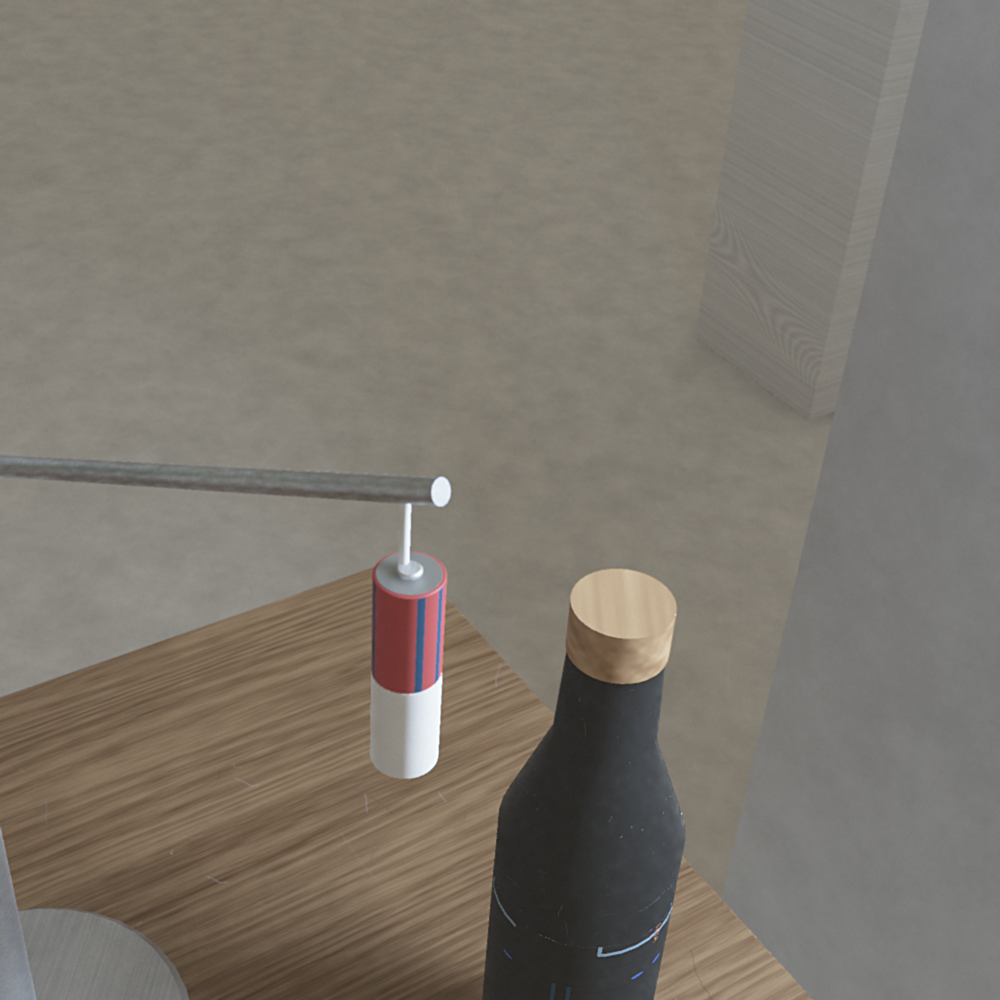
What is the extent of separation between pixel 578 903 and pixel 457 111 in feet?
10.47

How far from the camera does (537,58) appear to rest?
12.394 ft

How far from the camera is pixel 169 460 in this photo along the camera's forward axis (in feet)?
7.59

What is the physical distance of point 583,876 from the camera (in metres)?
0.45

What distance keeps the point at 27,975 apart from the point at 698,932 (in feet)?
0.86

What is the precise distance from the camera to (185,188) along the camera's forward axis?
3.07 metres

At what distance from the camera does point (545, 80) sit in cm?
366.2

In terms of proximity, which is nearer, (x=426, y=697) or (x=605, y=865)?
(x=426, y=697)

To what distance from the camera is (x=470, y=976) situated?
1.941 ft

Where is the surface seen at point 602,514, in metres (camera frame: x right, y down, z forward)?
(0.155, 0.022, 2.268)

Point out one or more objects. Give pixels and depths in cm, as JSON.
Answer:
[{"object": "bottle", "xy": [592, 814], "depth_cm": 44.6}]

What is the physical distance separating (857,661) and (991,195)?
34.6 centimetres

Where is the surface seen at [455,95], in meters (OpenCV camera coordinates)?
(-0.105, -0.958, 3.552)

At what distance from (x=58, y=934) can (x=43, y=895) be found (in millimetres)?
35

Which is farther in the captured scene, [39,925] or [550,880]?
[39,925]

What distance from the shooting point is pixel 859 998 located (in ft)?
3.72

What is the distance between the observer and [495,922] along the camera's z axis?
492 mm

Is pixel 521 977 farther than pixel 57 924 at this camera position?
No
